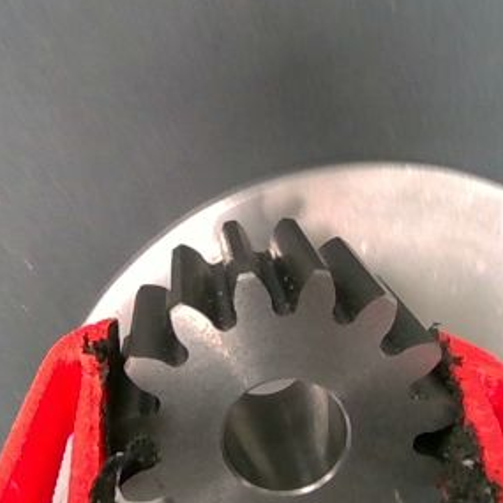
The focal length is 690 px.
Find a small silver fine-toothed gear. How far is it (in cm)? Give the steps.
Location: (286, 367)
Edges: (159, 401), (452, 401)
Span in the image = 452 - 159 = 293 px
True span ≈ 3.5 cm
Distance from the camera = focal length · true span / span in the image = 690 · 3.5 / 293 = 8.2 cm
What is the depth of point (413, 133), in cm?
14.8
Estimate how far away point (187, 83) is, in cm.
14.4
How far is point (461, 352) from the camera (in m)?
0.086
